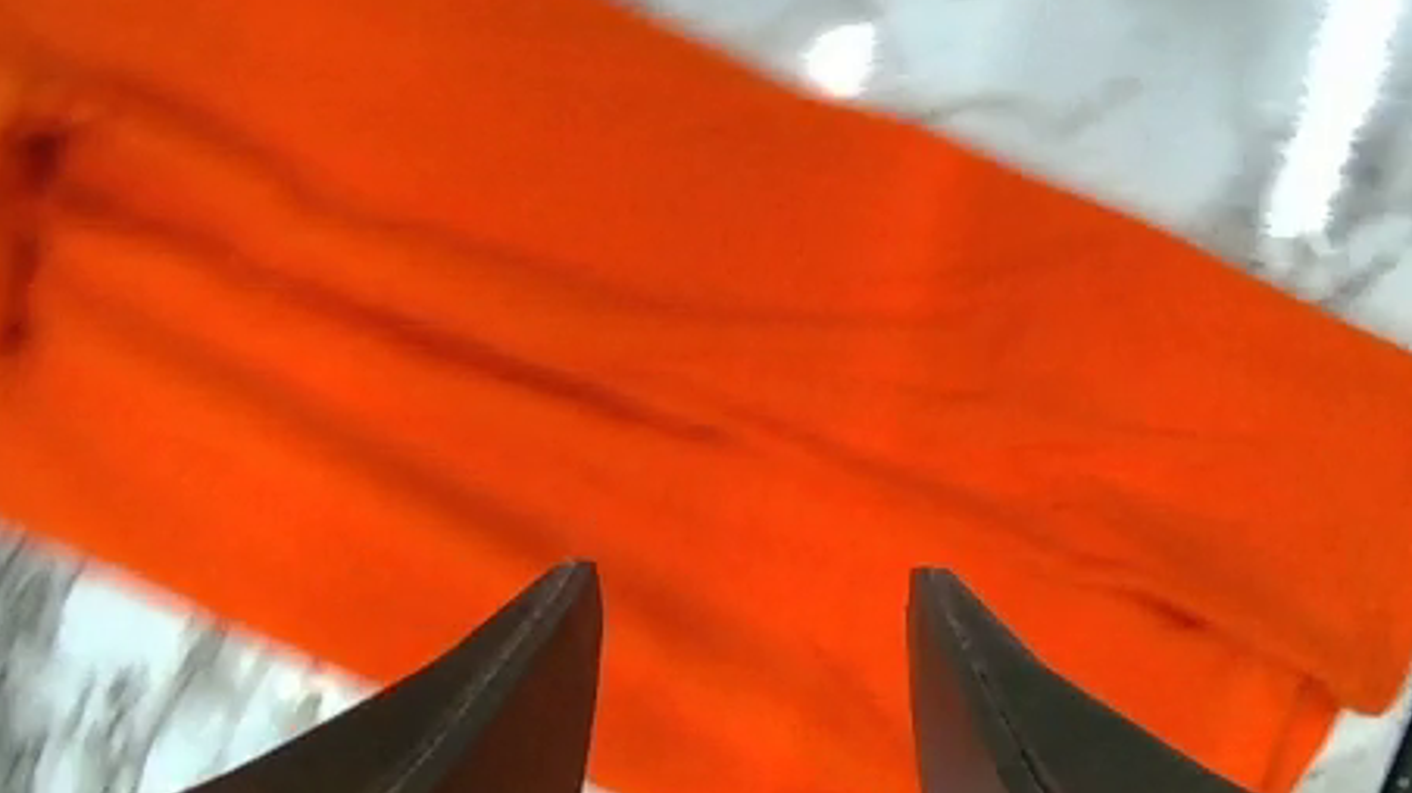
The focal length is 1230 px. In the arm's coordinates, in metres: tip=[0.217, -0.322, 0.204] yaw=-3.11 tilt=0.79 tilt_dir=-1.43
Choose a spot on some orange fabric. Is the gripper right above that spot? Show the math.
Orange fabric: at (301, 254)
Going straight down, the gripper lands at: (857, 449)
Gap right in the image ≈ -0.153 m
Gap up in the image ≈ 0.054 m
Image right, in the arm's axes = (cos(yaw), sin(yaw)) = (cos(-3.11), sin(-3.11)) = (-1.000, -0.032)
Image up, in the arm's axes = (-sin(yaw), cos(yaw)) = (0.032, -1.000)
Move = gap right × image right + gap up × image up = -0.153 × (-1.000, -0.032) + 0.054 × (0.032, -1.000) = (0.155, -0.049) m
Target = tip + move = (0.217, -0.322) + (0.155, -0.049) = (0.372, -0.371) m
Distance to move = √(0.155² + (-0.049)²) = 0.163 m
Lined up (within 0.02 m)? 0.163 ≥ 0.02, so no
